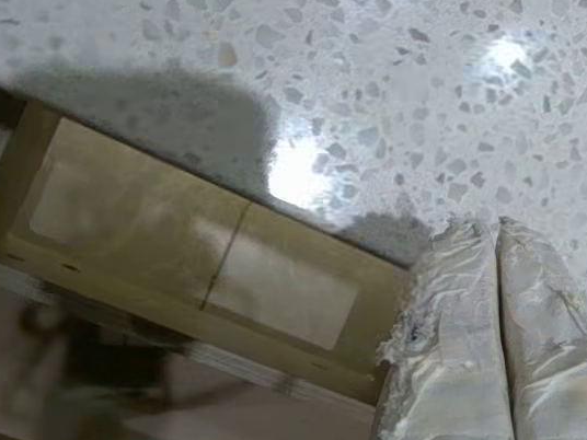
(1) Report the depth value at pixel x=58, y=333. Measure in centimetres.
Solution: Its depth is about 71.8 centimetres.
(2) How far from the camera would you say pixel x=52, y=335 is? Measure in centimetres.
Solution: The depth is 71.8 centimetres.
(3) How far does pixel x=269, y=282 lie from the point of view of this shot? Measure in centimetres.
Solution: Pixel x=269, y=282 sits about 74.2 centimetres away.
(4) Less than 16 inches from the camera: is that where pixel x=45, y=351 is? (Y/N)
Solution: N
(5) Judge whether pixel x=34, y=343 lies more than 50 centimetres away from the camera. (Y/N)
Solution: Y
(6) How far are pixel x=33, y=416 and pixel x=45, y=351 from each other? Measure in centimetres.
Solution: 6.3 centimetres
